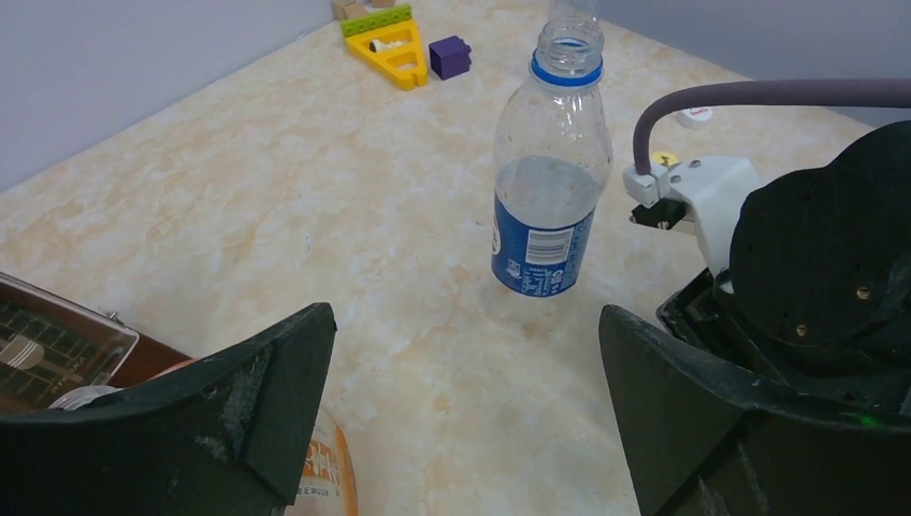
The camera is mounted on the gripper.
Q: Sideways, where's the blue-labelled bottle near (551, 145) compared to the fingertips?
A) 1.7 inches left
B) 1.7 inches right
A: B
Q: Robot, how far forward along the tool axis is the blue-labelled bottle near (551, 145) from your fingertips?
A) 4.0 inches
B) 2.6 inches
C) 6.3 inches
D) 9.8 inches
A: A
